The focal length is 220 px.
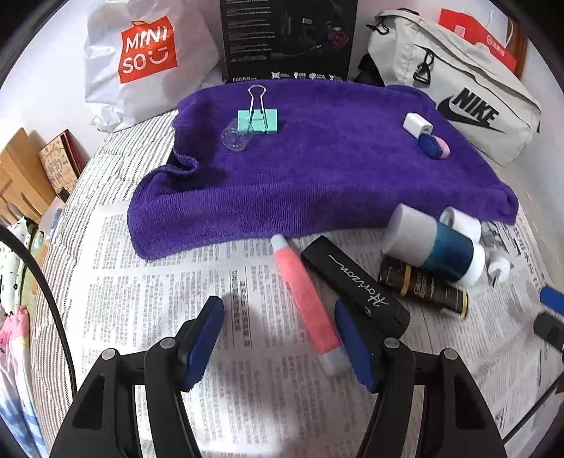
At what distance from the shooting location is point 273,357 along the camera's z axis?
4.25 inches

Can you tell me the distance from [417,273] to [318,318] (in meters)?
0.073

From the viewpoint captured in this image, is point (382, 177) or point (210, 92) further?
point (210, 92)

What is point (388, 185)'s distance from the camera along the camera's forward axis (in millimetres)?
123

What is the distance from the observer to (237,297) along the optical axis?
0.416 ft

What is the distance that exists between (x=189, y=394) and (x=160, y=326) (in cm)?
4.6

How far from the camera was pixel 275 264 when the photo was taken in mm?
138

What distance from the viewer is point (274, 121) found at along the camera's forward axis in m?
0.196

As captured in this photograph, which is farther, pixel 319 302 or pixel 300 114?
pixel 300 114

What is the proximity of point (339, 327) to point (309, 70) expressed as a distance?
0.380 meters

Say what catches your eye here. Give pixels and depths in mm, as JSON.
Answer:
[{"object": "newspaper", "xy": [148, 317], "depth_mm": 118}, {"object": "purple towel", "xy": [317, 169], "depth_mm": 174}, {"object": "pink tube", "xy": [303, 292], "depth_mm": 117}]

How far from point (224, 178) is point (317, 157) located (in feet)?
0.275

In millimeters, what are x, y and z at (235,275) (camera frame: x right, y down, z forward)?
(-28, 19, 134)

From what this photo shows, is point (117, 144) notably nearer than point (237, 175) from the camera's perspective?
No

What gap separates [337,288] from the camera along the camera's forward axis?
0.392 ft

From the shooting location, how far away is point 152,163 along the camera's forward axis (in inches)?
7.77

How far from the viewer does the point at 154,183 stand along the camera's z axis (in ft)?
0.399

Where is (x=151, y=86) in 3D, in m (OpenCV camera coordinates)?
(-0.177, -0.220, 0.202)
